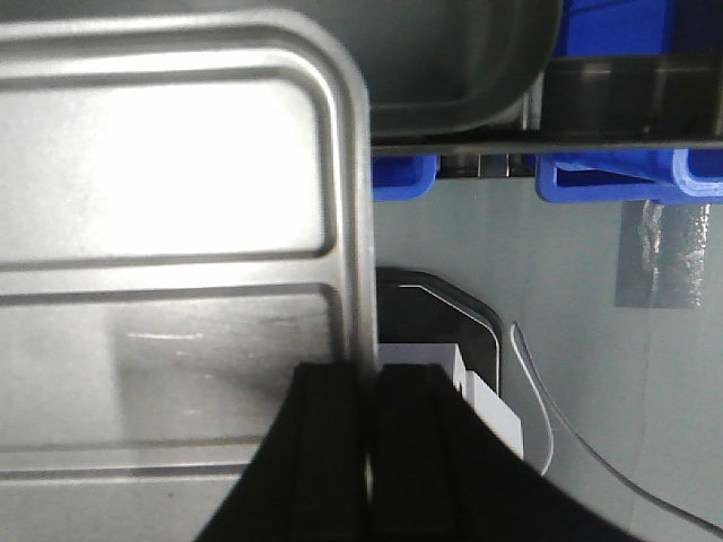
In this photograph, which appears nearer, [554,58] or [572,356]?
[554,58]

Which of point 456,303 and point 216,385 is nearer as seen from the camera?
point 216,385

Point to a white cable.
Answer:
(549,429)

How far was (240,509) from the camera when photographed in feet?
0.240

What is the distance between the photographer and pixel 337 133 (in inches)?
4.53

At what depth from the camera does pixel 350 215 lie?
116mm

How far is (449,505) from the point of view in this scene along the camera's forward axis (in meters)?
0.077

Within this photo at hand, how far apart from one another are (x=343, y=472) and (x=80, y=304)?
0.242 ft

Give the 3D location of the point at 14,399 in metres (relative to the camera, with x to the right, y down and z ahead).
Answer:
(-0.080, 0.034, 0.128)

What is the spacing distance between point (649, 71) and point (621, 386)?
2.709 feet

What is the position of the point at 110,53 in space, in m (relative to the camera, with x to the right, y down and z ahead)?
(-0.051, -0.040, 0.112)

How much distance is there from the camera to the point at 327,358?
0.122m

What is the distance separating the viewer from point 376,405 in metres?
0.099

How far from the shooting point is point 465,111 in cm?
20.2

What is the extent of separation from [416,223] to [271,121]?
2.839 feet

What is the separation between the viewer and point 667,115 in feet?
0.682

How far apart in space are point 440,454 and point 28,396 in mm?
98

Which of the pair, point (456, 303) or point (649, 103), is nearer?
point (649, 103)
